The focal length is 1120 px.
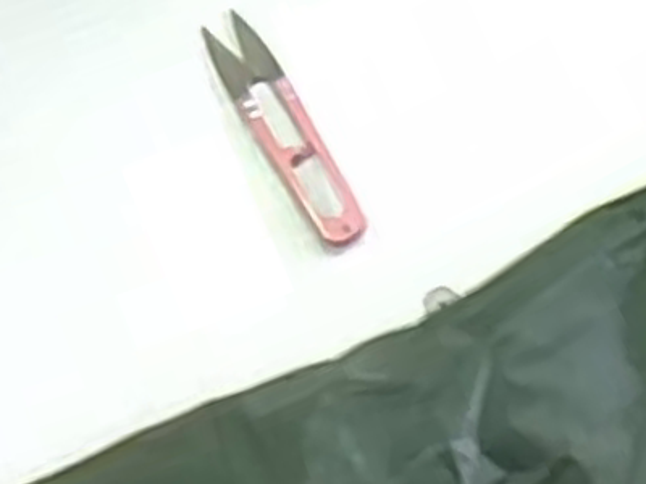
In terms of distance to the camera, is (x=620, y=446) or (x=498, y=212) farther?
(x=498, y=212)

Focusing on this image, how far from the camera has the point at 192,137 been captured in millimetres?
428

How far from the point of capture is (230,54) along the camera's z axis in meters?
0.437

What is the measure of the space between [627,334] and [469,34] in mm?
152

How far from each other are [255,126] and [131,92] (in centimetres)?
5.2

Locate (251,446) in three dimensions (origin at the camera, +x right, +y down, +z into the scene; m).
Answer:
(-0.021, 0.061, 0.335)

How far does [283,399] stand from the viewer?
0.348 meters

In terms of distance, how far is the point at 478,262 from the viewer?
41.7 cm

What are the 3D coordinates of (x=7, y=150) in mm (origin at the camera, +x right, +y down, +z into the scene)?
(-123, -36, 434)

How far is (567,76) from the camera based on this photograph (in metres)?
0.431

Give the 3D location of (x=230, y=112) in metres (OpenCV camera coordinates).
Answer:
(-0.036, -0.050, 0.429)

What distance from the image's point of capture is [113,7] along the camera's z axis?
44.6cm

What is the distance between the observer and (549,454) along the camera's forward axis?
1.064ft

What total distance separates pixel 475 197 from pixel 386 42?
71 millimetres

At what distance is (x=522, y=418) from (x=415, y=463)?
0.111 feet

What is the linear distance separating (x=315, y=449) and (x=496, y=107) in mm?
164

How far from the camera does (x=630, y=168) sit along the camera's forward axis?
0.424m

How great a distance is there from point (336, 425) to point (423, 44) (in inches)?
6.69

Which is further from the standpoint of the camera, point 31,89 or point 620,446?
point 31,89

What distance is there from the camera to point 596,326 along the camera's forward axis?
333mm

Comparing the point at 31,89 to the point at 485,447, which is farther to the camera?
the point at 31,89
